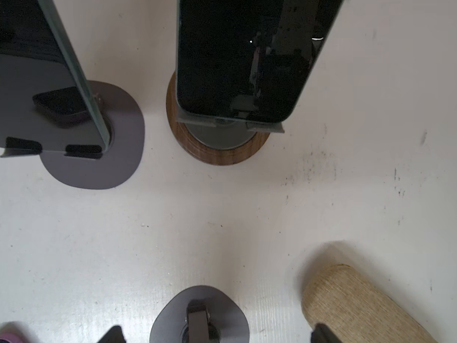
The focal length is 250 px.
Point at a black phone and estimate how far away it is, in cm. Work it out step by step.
Position in the image: (253, 26)
Endpoints: (177, 48), (319, 51)
Apparent size = sqrt((319 - 177)**2 + (51 - 48)**2) = 142 px
True size ~ 7.2 cm
Depth = focal length * true size / apparent size = 250 * 7.2 / 142 = 12.7 cm
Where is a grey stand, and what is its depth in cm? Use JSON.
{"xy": [201, 311], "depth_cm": 20.9}
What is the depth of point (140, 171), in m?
0.21
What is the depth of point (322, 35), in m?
0.12
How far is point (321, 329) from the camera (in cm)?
9.3
